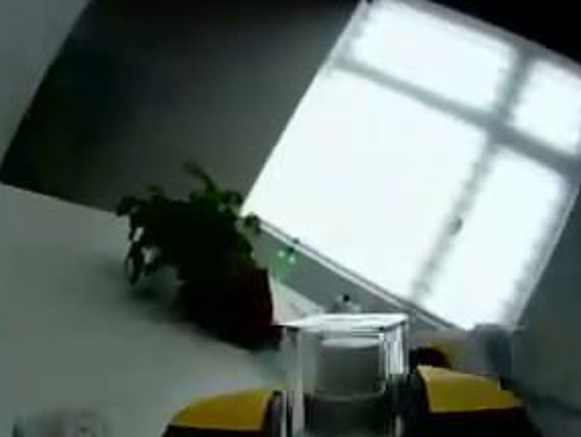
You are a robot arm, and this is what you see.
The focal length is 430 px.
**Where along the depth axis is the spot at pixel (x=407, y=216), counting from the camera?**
2.45m

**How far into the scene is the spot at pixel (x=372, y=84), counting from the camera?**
2.59m

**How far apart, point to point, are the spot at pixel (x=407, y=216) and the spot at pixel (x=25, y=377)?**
2.23m

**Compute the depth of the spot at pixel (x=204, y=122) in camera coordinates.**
2.84m

